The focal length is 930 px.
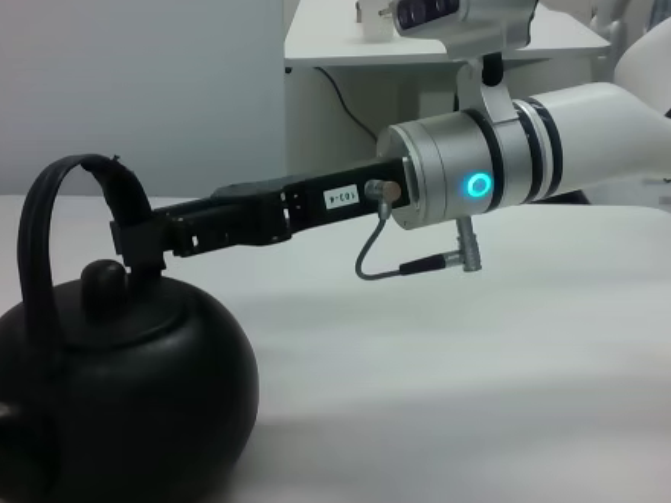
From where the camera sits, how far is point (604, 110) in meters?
0.450

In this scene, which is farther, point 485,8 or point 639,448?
point 639,448

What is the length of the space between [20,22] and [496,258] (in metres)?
0.440

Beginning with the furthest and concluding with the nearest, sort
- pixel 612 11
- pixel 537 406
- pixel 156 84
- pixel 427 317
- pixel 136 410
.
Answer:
pixel 612 11 > pixel 156 84 > pixel 427 317 > pixel 537 406 > pixel 136 410

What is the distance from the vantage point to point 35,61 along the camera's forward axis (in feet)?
2.583

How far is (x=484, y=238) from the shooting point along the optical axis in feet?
2.343

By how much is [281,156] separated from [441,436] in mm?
432

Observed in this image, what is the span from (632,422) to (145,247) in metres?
0.261

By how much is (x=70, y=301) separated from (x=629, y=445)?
27.7 cm

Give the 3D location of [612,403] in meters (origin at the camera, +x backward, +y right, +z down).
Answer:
(-0.504, 0.145, 0.080)

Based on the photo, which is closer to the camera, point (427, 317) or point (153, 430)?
point (153, 430)

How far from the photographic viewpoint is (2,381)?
0.383 meters

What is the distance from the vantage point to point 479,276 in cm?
65.0

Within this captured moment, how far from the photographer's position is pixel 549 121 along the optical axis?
1.454 ft

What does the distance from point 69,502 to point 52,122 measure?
1.652ft

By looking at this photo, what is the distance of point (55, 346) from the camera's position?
1.233 ft

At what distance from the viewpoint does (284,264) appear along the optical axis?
674 mm

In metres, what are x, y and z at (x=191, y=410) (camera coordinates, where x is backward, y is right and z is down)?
(-0.391, -0.060, 0.067)

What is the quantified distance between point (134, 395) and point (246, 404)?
5.8 centimetres

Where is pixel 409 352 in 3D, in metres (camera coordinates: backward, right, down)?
(-0.554, 0.043, 0.060)

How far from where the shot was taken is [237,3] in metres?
0.785

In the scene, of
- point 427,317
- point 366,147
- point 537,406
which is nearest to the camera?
point 537,406

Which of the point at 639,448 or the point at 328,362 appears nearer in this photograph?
the point at 639,448
